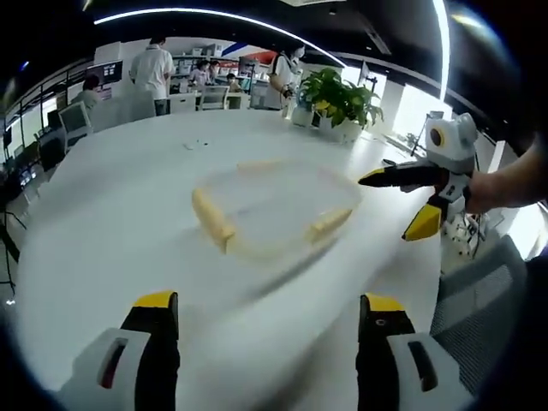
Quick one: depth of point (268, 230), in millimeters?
232 millimeters
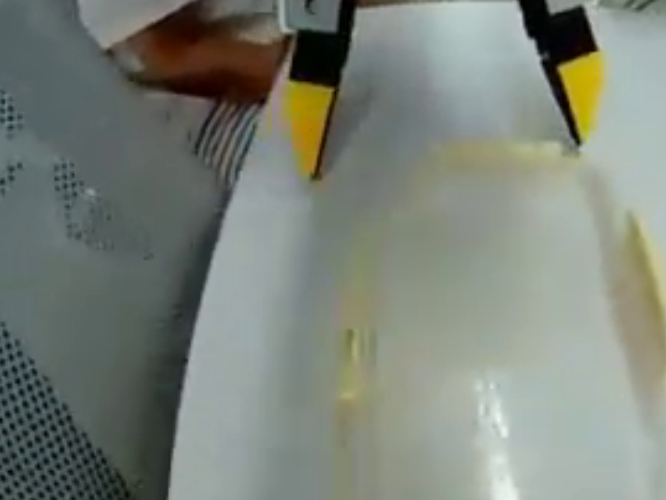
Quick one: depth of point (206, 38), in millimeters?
573 millimeters
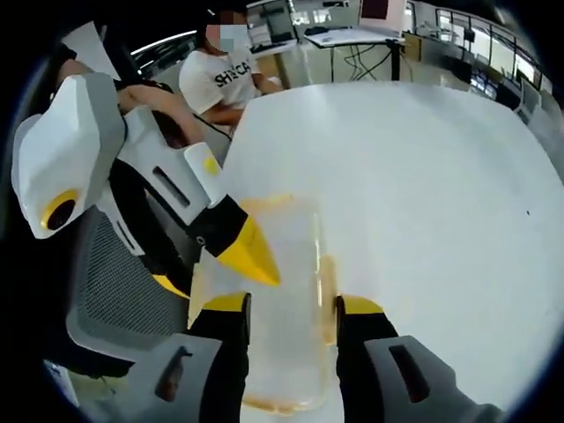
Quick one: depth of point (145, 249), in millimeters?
106 millimeters
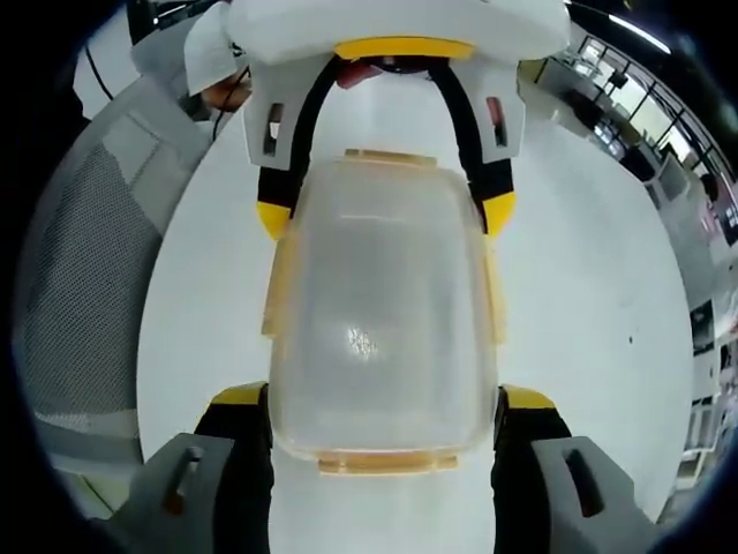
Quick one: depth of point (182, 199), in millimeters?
209 millimeters
